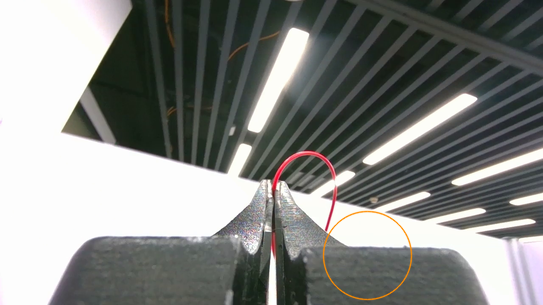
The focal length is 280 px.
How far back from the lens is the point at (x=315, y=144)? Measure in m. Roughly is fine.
Roughly 3.2 m.
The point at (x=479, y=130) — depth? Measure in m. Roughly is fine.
Somewhere near 2.4 m.
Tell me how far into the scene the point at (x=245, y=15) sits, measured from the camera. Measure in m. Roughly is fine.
Its depth is about 1.9 m.
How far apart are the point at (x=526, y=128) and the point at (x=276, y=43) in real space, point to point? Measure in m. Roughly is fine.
Just about 2.3 m.
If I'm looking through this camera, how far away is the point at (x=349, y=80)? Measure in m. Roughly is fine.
Its depth is about 2.2 m.
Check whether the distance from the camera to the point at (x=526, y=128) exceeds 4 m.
no
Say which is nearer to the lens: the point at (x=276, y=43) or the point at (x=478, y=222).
I'd say the point at (x=276, y=43).
